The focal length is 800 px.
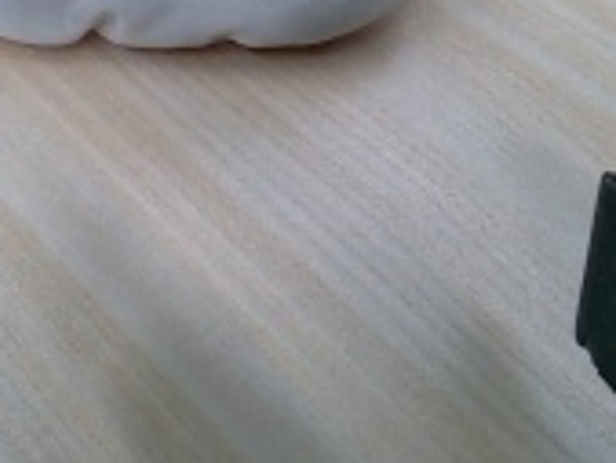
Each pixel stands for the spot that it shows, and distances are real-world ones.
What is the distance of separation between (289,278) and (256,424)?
2.3cm

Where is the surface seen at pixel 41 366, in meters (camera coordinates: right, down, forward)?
(-0.042, 0.021, 0.124)

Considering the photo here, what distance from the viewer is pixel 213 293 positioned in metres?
0.13

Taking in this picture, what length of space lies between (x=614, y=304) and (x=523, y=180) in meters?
0.05

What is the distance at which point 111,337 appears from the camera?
12.6 cm

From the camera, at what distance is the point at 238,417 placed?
0.406 feet

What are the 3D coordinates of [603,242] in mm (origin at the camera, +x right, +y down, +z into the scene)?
(31, 1, 90)

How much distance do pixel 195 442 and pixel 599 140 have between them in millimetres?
83

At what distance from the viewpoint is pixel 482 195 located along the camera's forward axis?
0.447 ft

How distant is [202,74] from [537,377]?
2.93 inches

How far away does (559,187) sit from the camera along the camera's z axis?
5.40 inches

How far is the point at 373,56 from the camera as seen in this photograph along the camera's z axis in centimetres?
14.3

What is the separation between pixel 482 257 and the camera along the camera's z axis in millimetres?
133

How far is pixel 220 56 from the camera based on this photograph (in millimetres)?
142

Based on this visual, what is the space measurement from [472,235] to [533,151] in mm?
19

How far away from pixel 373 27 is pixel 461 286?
0.163 ft

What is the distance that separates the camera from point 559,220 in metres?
0.14

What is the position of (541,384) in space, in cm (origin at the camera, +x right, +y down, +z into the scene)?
(3.5, 2.3, 12.7)
